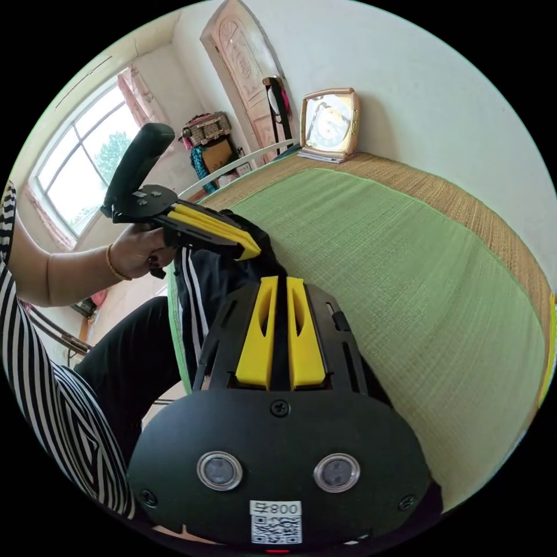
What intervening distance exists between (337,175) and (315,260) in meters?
0.36

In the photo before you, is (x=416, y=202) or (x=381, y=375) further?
(x=416, y=202)

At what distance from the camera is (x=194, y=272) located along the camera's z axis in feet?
0.94

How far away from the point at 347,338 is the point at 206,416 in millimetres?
70

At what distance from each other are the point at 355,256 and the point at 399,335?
14.6 centimetres

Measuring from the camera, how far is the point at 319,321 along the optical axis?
0.273ft

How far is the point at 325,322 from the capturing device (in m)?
0.08

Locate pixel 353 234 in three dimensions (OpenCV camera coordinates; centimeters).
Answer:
(14.1, -9.3, 28.6)

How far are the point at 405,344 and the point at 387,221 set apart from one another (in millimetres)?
242

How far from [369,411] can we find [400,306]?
8.11 inches

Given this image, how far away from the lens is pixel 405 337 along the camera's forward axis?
16.8 centimetres

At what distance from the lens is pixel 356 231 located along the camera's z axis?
0.946 feet

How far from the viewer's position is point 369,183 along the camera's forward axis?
1.202ft

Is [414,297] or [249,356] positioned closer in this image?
[249,356]

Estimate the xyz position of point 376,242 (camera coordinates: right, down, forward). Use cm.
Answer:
(17.6, -7.3, 26.0)

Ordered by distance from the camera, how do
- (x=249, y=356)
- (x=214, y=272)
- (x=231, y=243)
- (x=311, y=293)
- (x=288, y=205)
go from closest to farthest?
(x=249, y=356)
(x=311, y=293)
(x=231, y=243)
(x=214, y=272)
(x=288, y=205)

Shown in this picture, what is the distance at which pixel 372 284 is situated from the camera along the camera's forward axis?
0.22 metres

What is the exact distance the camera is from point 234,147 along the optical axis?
4.591 feet

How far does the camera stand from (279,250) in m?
0.32

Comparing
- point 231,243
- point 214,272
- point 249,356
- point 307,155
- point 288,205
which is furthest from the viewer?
point 307,155

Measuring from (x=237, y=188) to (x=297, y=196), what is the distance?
1.018ft

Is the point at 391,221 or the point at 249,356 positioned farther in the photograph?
the point at 391,221

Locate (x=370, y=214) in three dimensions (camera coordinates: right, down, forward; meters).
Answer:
(0.195, -0.147, 0.302)
